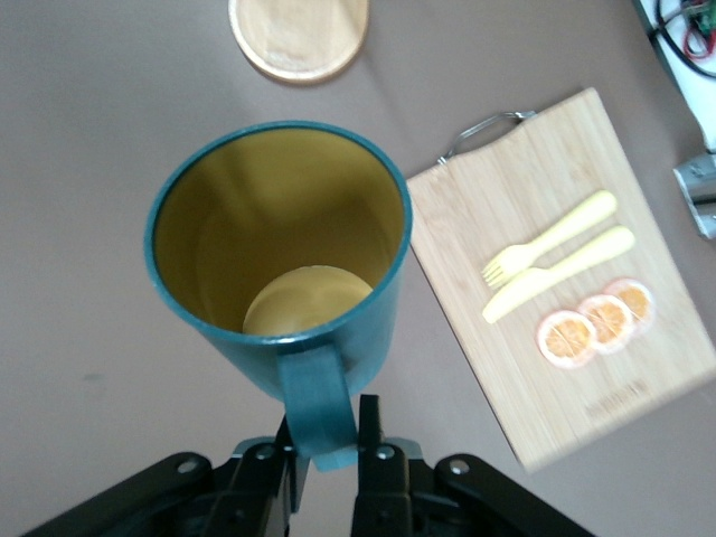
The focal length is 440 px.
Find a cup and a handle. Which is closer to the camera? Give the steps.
Cup: at (276, 237), depth ~ 19.6 cm
Handle: at (600, 204), depth ~ 44.3 cm
Compare the depths: 19.6 < 44.3
Answer: cup
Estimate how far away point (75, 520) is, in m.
0.093
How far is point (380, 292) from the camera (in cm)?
12.4
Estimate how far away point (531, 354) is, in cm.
45.7
